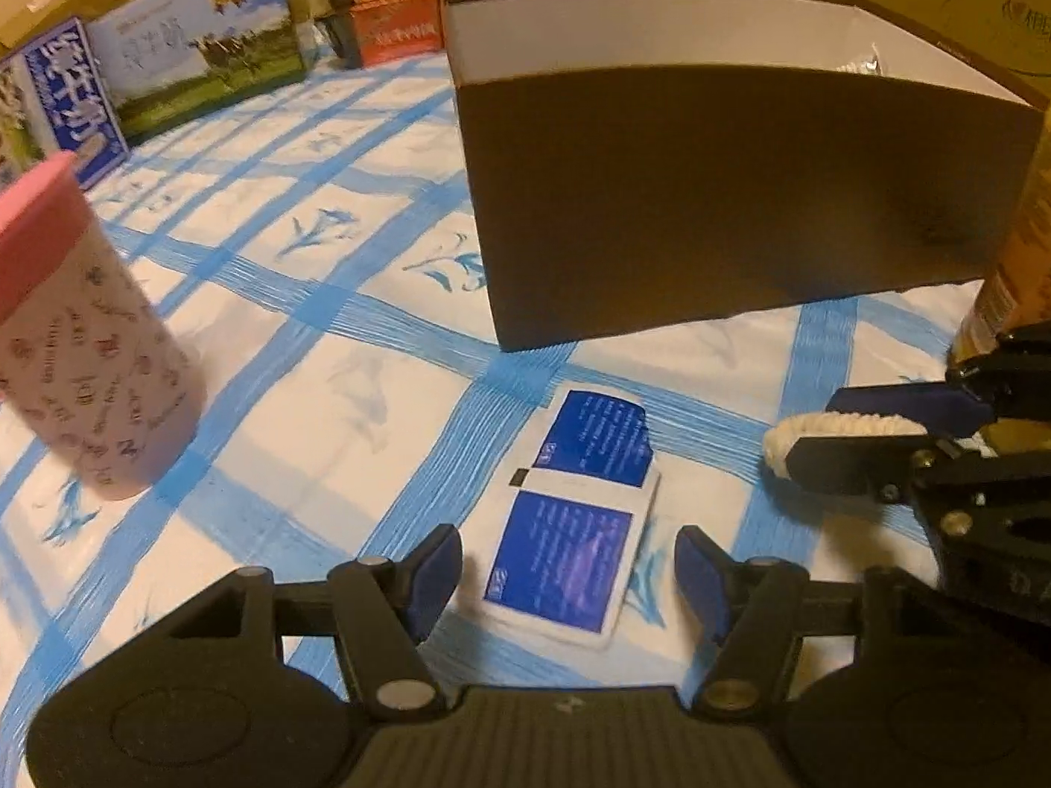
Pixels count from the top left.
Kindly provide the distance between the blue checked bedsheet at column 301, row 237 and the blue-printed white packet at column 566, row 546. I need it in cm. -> 25.7 centimetres
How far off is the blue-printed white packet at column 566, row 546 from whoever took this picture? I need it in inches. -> 6.8 inches
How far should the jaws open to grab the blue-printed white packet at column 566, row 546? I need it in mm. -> 46 millimetres
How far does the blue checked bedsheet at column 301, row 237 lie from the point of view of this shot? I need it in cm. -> 30.4 centimetres
